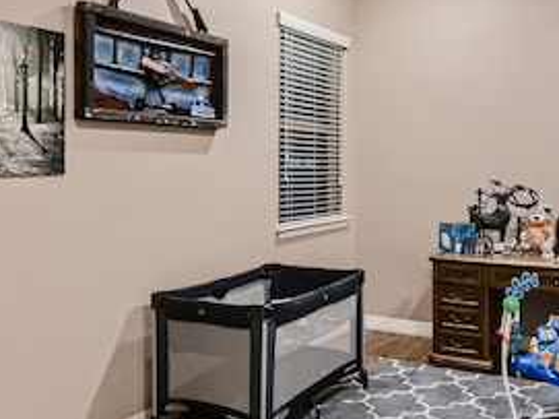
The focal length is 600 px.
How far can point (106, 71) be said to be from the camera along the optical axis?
113 inches

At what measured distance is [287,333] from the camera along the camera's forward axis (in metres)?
2.88

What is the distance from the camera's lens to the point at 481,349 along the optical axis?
371 cm

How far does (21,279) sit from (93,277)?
32 cm

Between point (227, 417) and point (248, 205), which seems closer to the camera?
point (227, 417)

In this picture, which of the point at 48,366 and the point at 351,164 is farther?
the point at 351,164

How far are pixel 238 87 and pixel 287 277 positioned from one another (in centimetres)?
115

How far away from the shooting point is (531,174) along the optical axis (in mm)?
3955

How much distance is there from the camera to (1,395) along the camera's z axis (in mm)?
2657

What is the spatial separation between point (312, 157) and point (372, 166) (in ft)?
1.84

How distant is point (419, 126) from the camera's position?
175 inches

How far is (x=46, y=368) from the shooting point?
110 inches

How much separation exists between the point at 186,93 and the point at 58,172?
2.60 feet

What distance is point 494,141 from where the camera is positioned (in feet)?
13.4

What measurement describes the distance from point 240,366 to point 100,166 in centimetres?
109

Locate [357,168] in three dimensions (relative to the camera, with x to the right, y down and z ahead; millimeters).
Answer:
(643, -332, 4782)

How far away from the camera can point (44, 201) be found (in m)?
2.74

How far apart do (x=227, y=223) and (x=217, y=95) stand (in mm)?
733

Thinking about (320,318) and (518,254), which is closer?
(320,318)

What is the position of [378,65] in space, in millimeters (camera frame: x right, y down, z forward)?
(783, -1132, 4606)

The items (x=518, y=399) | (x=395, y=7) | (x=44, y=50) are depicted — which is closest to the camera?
(x=44, y=50)

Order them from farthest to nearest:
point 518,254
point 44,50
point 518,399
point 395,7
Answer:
1. point 395,7
2. point 518,254
3. point 518,399
4. point 44,50

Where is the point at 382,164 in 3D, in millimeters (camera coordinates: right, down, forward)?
(821, -357, 4655)
